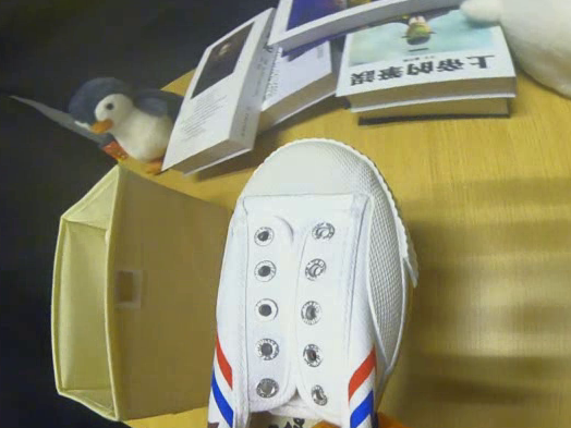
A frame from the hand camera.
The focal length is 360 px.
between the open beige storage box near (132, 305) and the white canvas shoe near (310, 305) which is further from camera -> I think the open beige storage box.
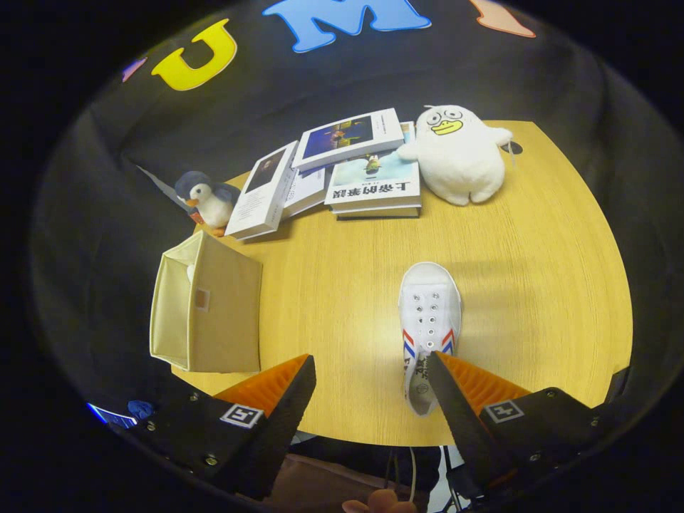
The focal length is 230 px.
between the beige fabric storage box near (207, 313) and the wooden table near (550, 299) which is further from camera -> I think the beige fabric storage box.
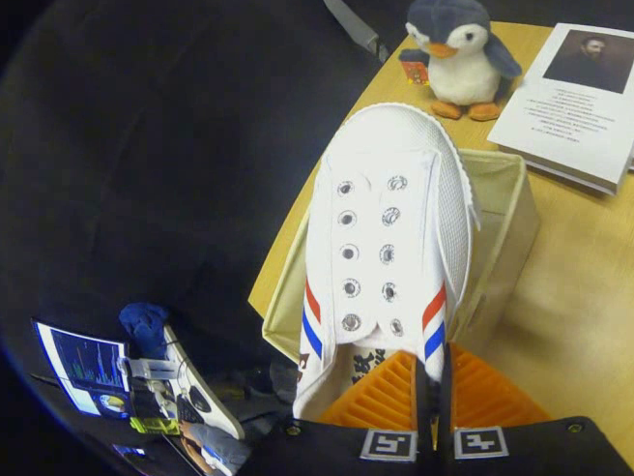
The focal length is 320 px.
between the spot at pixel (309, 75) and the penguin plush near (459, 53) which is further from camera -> I think the spot at pixel (309, 75).
